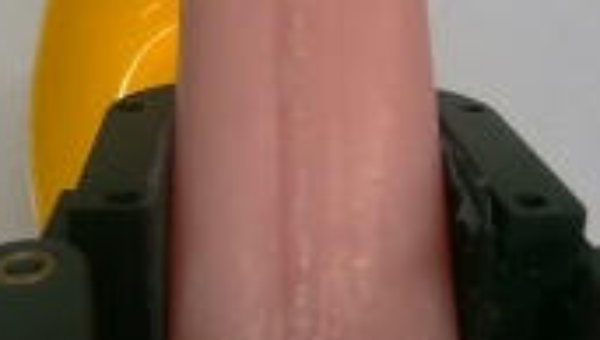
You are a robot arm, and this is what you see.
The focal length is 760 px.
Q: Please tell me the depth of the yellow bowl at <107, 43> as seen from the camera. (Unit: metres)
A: Approximately 0.178 m.
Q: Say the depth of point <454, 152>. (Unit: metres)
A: Estimated at 0.096 m.
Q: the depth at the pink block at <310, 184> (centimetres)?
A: 8.4 cm from the camera.
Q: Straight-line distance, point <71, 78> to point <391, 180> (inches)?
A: Best guess: 4.0 in.
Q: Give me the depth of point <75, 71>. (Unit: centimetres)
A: 16.8 cm or so.
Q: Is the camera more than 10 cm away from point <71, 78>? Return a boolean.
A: True
